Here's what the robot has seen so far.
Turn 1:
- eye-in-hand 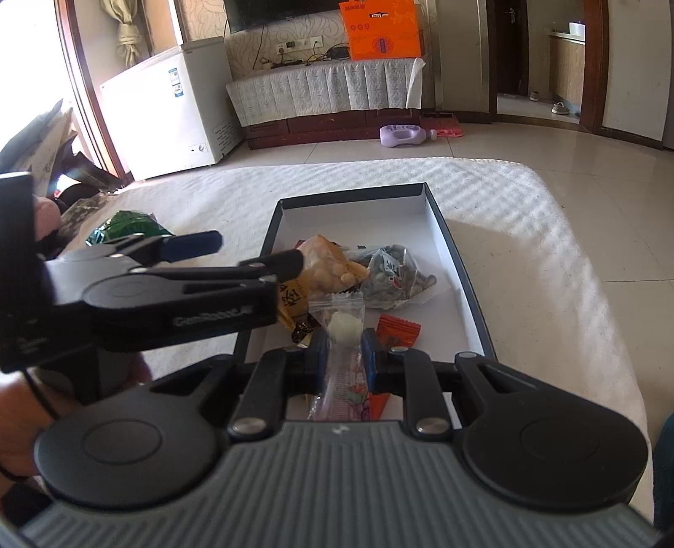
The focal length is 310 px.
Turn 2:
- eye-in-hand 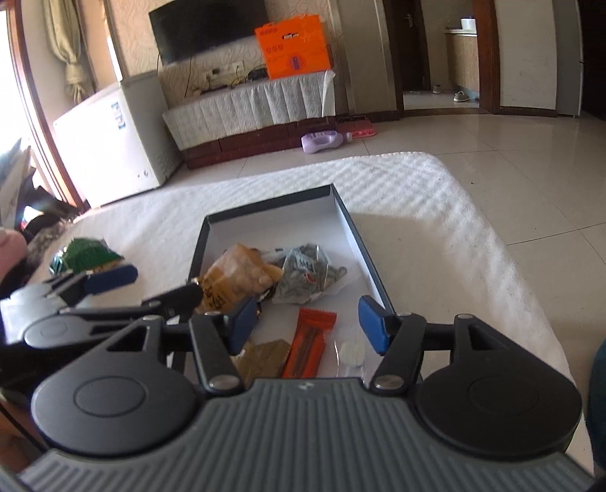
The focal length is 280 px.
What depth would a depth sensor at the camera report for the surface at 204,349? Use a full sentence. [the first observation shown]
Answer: The distance between the lens and the surface at 204,349 is 0.25 m.
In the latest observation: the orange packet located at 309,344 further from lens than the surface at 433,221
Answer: nope
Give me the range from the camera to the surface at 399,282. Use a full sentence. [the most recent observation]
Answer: From the lens, the surface at 399,282 is about 0.25 m away.
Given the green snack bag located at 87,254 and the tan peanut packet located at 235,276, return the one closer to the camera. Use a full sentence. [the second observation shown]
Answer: Checking the green snack bag located at 87,254 against the tan peanut packet located at 235,276, the one with less depth is the tan peanut packet.
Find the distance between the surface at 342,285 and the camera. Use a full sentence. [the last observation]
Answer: The z-distance from the camera to the surface at 342,285 is 0.25 m.
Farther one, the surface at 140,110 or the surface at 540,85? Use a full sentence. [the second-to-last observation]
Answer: Out of the surface at 140,110 and the surface at 540,85, the one further from the camera is the surface at 540,85.
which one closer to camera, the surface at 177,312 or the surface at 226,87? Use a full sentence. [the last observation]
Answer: Between the surface at 177,312 and the surface at 226,87, the lens is nearest to the surface at 177,312.
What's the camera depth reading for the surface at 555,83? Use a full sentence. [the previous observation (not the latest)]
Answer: Looking through the camera, the surface at 555,83 is about 2.33 m away.
